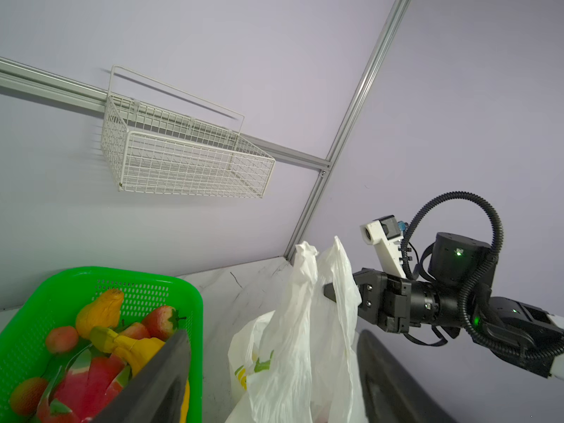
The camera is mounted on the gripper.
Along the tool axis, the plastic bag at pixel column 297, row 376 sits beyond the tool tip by 6 centimeters.
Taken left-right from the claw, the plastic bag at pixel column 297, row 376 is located 2 centimeters right.
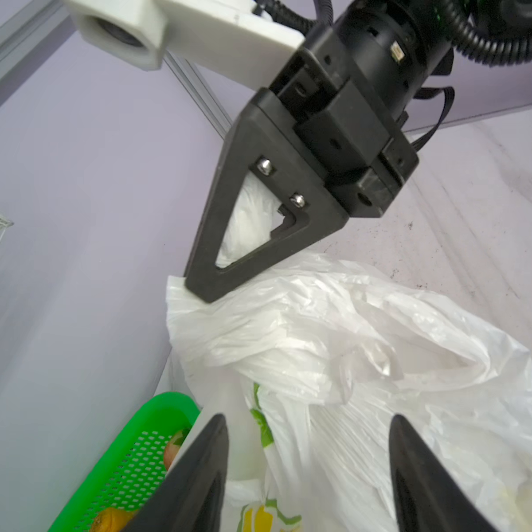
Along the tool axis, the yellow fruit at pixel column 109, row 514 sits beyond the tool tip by 13 centimeters.
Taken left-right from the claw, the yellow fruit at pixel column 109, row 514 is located 23 centimeters left.
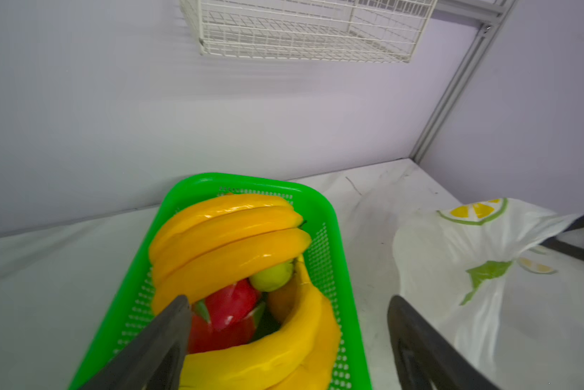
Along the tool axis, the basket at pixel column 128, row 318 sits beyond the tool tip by 10 centimeters.
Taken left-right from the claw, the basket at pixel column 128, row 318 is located 17 centimeters left.
